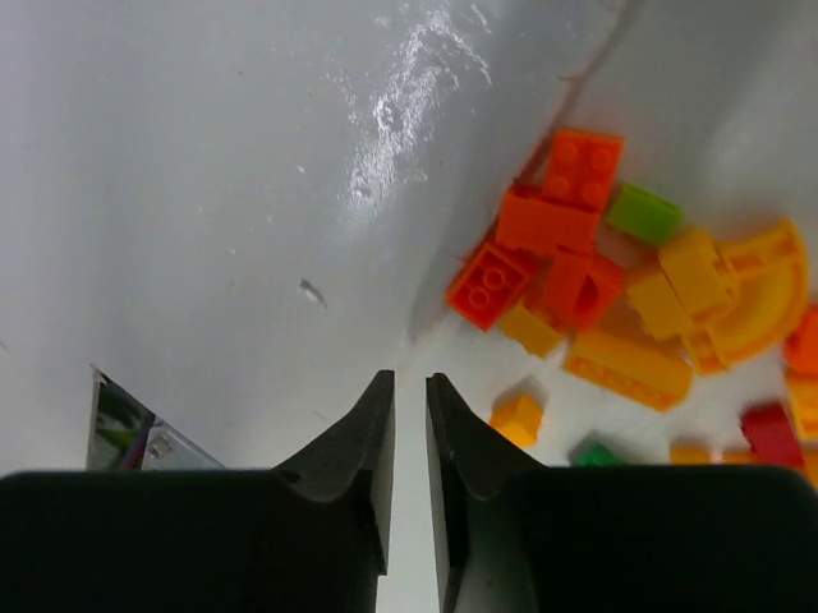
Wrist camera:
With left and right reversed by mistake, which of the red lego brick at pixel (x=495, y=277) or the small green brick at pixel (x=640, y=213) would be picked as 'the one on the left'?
the small green brick
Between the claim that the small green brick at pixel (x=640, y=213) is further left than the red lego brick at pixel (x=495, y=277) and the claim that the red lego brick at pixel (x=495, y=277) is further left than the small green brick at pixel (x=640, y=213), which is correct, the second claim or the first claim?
the second claim
